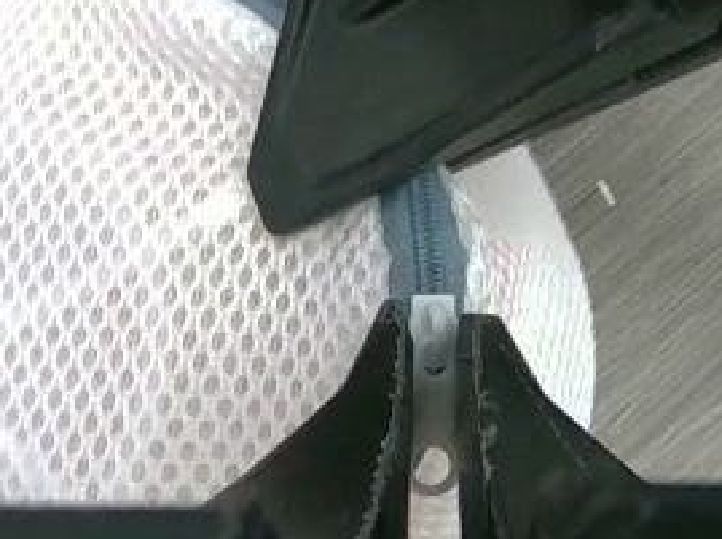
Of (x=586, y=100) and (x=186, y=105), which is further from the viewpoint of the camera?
(x=186, y=105)

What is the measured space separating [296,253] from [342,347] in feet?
0.053

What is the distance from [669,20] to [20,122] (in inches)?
4.38

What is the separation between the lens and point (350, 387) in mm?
112

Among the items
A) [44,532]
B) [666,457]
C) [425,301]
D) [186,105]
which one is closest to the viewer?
[44,532]

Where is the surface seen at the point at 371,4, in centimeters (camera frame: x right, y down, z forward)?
(0.2, -3.8, 14.8)

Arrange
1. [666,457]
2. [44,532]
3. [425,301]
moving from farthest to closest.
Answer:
[666,457] > [425,301] > [44,532]

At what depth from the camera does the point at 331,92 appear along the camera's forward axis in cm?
15.6

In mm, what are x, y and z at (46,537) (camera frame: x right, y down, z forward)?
(-10, 8, 35)

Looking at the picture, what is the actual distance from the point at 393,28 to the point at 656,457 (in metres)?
0.202

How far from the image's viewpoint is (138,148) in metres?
0.171

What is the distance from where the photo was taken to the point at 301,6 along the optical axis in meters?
0.156

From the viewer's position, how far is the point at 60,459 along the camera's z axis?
17.1 centimetres

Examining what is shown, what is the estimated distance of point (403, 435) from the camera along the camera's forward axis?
0.102m

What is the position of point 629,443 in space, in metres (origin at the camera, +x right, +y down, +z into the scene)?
(0.080, 0.052, 0.310)

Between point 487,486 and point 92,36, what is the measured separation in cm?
12.3

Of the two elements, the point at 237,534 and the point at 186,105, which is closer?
the point at 237,534

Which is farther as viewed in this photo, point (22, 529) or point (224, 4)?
point (224, 4)

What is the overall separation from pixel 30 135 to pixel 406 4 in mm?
70

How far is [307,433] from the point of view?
10.0 cm

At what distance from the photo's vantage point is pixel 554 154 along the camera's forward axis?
1.083 ft

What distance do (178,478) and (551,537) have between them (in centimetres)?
13.2

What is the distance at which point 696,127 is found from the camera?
1.080ft
